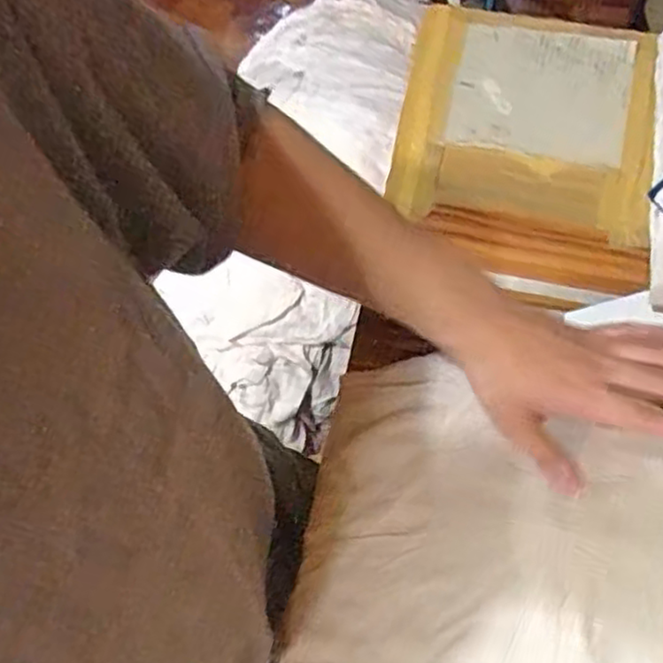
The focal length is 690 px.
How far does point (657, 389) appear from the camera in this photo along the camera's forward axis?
43.7cm

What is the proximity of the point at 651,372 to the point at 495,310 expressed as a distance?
115mm

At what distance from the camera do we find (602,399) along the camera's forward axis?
0.437 metres

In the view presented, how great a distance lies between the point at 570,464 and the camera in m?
0.436

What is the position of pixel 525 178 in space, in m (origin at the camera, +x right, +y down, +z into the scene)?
(0.168, -0.127, 0.592)

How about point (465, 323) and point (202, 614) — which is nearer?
point (202, 614)

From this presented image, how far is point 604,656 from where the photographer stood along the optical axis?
1.454 ft

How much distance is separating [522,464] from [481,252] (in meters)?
0.185

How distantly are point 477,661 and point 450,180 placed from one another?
396 millimetres

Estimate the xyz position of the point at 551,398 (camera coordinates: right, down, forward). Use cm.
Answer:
(15.1, 4.6, 44.8)

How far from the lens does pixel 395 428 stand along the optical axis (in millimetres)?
530

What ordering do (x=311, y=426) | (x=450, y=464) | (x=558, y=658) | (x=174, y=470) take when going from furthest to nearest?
(x=311, y=426), (x=450, y=464), (x=558, y=658), (x=174, y=470)

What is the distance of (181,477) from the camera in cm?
34.2

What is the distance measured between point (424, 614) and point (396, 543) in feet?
0.189

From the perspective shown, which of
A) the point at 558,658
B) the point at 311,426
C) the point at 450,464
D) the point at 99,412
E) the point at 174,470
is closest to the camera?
the point at 99,412

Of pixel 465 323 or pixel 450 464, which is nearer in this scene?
pixel 465 323

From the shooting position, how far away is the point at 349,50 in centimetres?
99.2

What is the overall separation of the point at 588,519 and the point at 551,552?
0.126 feet

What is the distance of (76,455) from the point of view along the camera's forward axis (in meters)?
0.264

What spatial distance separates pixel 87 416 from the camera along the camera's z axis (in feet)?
0.881

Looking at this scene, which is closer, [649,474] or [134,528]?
[134,528]

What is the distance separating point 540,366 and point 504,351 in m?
0.027

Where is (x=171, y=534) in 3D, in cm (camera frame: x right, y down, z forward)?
(-7.3, 9.7, 32.8)
